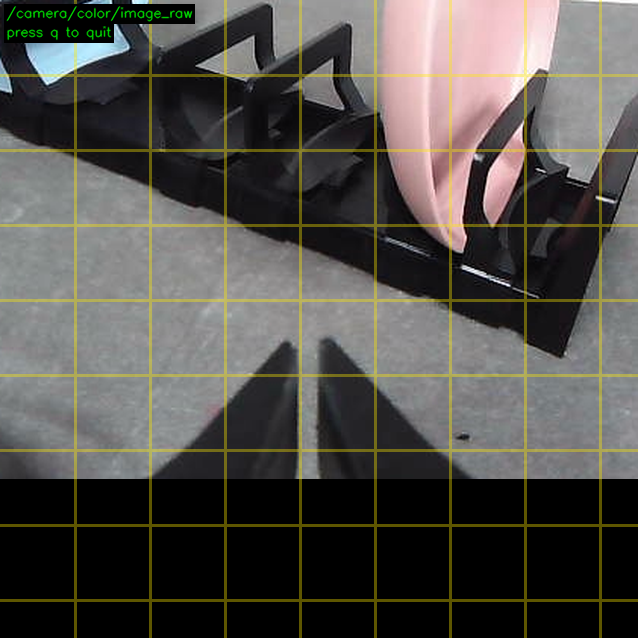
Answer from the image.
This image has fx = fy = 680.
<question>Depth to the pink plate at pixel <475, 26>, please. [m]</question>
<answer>0.338</answer>
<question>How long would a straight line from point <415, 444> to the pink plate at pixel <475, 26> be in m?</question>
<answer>0.290</answer>
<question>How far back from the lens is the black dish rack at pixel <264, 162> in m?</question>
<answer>0.335</answer>
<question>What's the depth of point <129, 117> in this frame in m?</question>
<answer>0.415</answer>
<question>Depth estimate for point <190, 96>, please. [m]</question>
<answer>0.444</answer>
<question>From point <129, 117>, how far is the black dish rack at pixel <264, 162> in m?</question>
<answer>0.126</answer>
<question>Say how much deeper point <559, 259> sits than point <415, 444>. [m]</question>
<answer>0.184</answer>
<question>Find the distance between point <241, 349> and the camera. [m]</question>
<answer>0.282</answer>
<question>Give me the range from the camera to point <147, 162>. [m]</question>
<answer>0.364</answer>
